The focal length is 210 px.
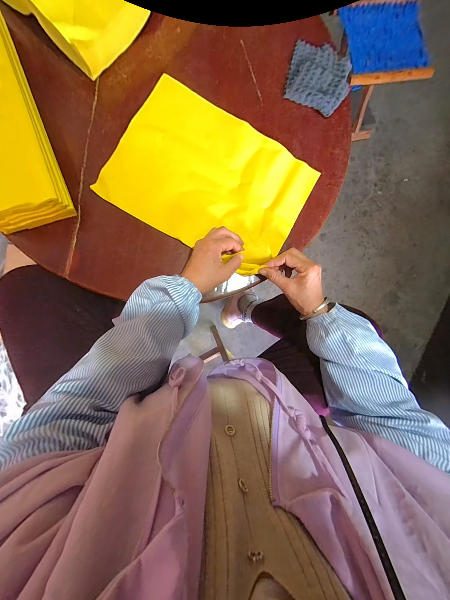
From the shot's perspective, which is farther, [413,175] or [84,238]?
[413,175]

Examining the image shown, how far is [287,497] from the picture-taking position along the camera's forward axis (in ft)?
0.588

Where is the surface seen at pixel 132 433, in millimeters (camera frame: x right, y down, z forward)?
(-81, 117, 180)

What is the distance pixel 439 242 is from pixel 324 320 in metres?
1.384

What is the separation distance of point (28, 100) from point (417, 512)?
0.703 m

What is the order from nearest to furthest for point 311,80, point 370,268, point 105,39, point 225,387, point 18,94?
point 225,387 → point 18,94 → point 105,39 → point 311,80 → point 370,268

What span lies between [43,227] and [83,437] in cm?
36.0

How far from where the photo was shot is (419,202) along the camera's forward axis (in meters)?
1.045

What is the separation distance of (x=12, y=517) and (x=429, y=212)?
1.665m

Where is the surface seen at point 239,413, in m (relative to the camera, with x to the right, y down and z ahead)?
(0.016, 0.132, 0.237)

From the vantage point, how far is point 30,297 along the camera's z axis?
34.2cm

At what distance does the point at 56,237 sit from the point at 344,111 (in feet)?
2.056

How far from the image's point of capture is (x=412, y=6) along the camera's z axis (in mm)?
692

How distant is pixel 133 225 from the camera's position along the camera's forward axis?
14.80 inches

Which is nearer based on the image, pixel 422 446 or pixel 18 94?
pixel 422 446

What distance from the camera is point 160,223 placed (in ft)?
1.256

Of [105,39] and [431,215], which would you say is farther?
[431,215]

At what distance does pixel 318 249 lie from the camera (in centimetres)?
97.0

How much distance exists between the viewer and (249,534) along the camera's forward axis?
0.506ft

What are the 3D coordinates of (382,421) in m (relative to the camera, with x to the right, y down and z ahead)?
(0.232, 0.179, 0.303)

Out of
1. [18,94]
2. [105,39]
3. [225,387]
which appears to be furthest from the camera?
[105,39]

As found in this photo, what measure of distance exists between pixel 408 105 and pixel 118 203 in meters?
1.490

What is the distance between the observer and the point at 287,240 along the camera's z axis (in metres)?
0.416
